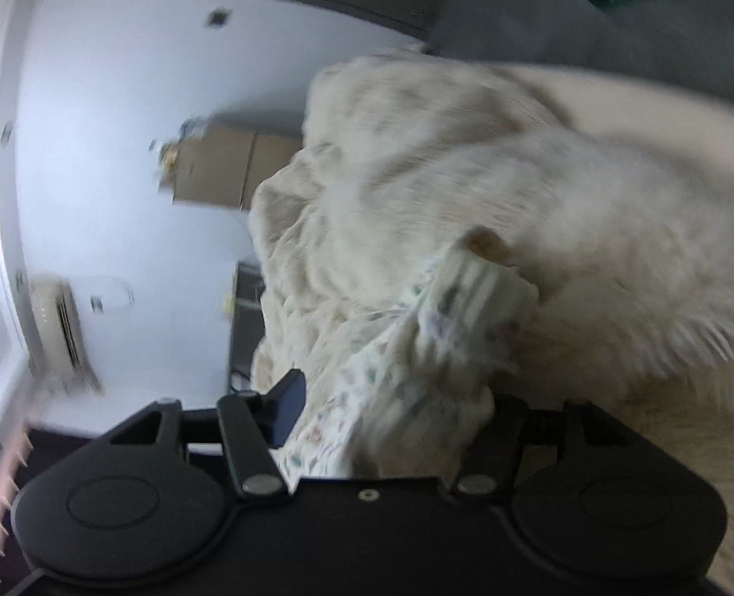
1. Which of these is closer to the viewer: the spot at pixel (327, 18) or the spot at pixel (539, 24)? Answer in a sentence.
The nearer one is the spot at pixel (539, 24).
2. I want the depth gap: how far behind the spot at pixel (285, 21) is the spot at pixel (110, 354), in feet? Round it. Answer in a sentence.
I'd say 3 feet.
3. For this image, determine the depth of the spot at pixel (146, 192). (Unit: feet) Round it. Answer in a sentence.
The depth is 6 feet.
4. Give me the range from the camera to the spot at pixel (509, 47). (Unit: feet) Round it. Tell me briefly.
3 feet.
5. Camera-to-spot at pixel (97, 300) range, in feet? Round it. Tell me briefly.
Around 7 feet.
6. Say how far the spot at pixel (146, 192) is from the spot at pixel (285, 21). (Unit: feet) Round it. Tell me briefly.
About 4 feet.
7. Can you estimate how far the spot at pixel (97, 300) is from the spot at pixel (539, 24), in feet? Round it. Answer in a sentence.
My estimate is 10 feet.
